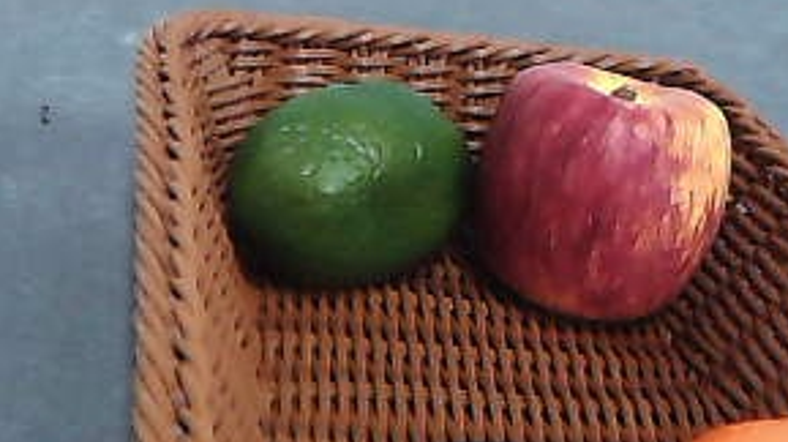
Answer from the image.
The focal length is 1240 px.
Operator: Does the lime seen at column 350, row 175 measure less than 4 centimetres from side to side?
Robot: Nope
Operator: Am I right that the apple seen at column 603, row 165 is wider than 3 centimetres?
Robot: Yep
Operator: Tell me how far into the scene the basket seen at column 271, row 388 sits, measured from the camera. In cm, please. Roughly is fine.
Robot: 32 centimetres
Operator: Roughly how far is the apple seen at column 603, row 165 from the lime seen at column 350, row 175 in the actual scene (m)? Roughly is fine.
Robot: 0.07 metres
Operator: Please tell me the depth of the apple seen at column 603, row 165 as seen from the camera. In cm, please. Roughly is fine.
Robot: 33 centimetres
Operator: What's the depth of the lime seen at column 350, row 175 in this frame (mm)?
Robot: 336 millimetres
